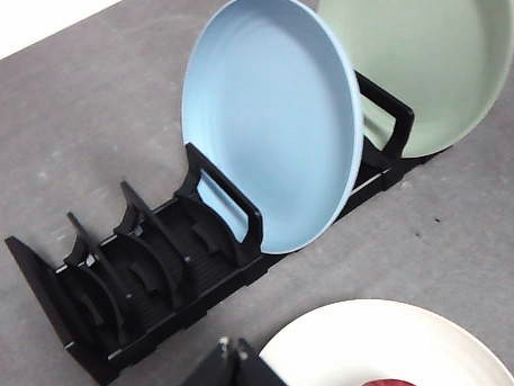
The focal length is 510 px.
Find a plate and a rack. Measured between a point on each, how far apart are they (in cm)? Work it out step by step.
Plate: at (273, 111), depth ~ 42.5 cm
Rack: at (106, 294), depth ~ 43.0 cm
Offset in the image plane ~ 20.7 cm
Depth offset = 43.0 - 42.5 = 0.5 cm
Total distance = sqrt(offset in the image plane**2 + depth offset**2) = sqrt(20.7**2 + 0.5**2) = 20.7 cm
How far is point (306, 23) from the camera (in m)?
0.357
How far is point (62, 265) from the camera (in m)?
0.453
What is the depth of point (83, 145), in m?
0.566
